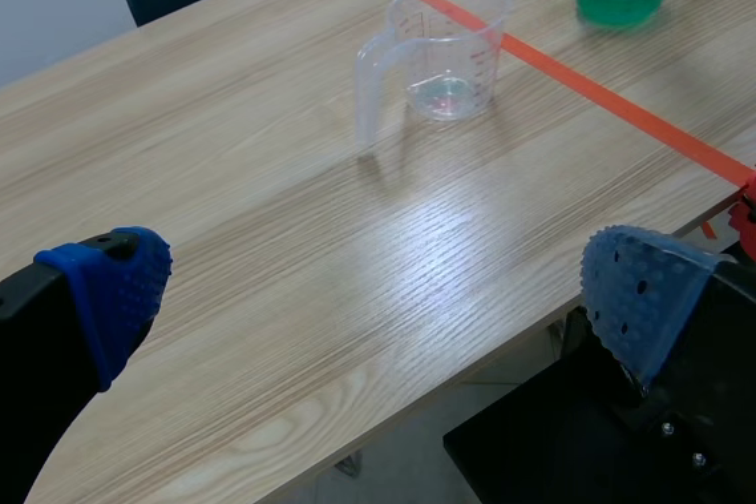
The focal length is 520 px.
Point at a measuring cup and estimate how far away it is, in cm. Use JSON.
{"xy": [441, 80], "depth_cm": 40.6}
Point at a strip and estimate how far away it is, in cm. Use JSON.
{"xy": [683, 142], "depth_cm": 37.9}
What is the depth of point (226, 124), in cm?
49.4
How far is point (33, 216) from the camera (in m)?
0.461
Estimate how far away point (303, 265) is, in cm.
37.2
